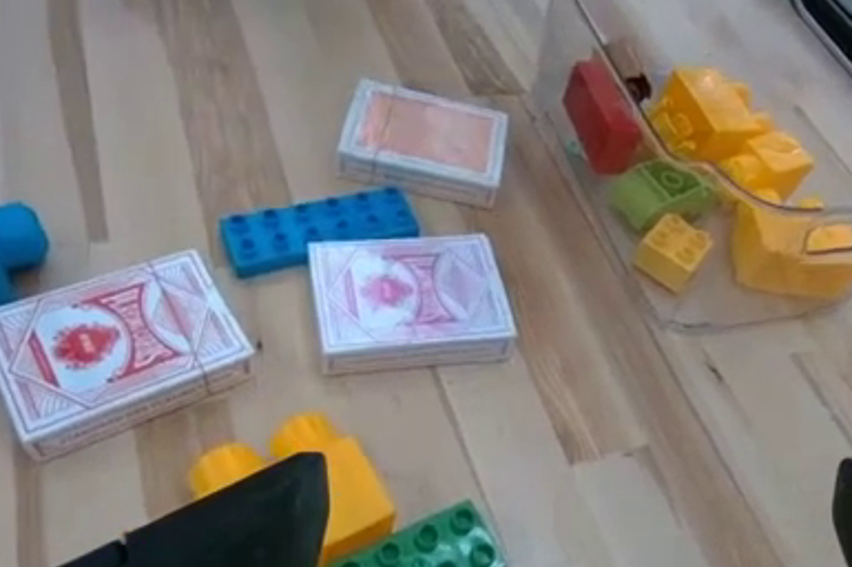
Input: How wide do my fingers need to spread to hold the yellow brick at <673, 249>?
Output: That'd be about 3.3 cm.
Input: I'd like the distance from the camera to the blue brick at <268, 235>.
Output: Looks like 35.7 cm.
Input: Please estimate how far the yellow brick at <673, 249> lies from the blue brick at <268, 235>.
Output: ~20.6 cm
